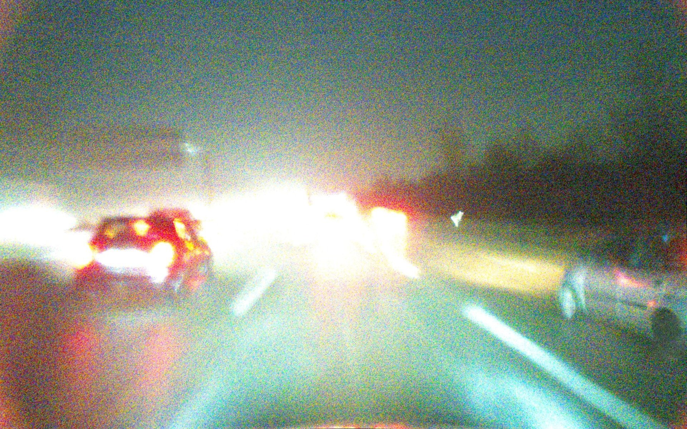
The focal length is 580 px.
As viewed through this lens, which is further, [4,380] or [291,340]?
[291,340]

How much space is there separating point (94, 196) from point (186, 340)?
2.43m

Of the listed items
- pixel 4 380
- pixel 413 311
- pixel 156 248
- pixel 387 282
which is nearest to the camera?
pixel 4 380

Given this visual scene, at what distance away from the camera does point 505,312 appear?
9.04m

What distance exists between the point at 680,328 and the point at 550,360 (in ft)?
4.31

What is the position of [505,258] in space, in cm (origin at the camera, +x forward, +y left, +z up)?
(2022, -549, -159)

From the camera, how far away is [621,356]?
21.0 ft

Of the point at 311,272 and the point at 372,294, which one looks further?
the point at 311,272

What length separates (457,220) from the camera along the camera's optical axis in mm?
62725

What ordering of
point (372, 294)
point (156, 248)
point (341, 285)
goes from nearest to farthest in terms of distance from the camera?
point (156, 248)
point (372, 294)
point (341, 285)

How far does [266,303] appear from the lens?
32.5 ft

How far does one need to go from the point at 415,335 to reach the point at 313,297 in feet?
11.7

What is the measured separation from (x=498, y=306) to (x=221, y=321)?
462cm

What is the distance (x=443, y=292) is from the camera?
1157 centimetres

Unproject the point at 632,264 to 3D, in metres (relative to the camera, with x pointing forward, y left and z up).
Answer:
(6.63, -3.25, -0.59)

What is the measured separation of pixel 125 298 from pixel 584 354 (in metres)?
5.86

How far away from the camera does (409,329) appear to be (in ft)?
26.0

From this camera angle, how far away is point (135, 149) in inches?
2193

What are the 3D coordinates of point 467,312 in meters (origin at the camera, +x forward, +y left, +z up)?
(9.38, -1.92, -1.57)

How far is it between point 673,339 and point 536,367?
138cm

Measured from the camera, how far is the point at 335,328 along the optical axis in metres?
7.83

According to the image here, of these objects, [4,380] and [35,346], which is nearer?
[4,380]

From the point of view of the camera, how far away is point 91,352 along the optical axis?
6.31 meters
